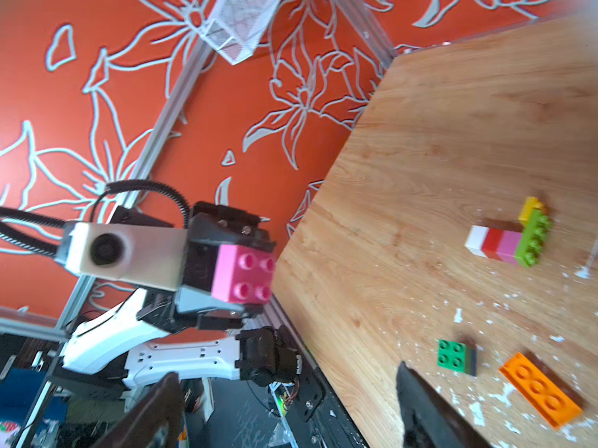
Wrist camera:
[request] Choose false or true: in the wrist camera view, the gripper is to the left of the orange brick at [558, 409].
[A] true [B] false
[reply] A
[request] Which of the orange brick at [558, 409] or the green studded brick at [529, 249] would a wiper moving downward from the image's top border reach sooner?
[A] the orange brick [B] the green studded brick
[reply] B
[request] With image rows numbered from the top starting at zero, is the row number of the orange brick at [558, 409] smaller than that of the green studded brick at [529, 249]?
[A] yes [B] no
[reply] B
